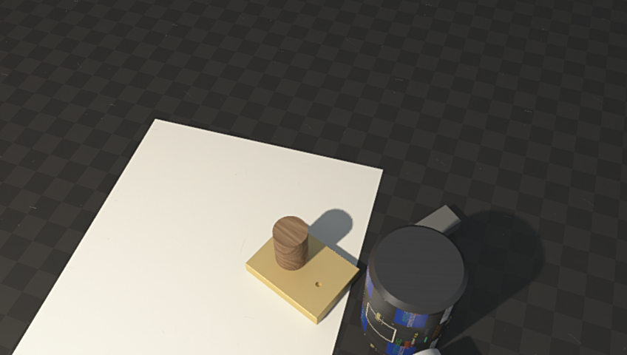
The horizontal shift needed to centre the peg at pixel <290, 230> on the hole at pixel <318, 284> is 4 cm.
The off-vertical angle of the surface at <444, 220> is 90°.
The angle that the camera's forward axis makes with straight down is 36°.
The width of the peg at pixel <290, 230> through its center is 3 cm.
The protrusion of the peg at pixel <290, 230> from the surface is 4 cm.
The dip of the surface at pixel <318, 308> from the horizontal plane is 1°.
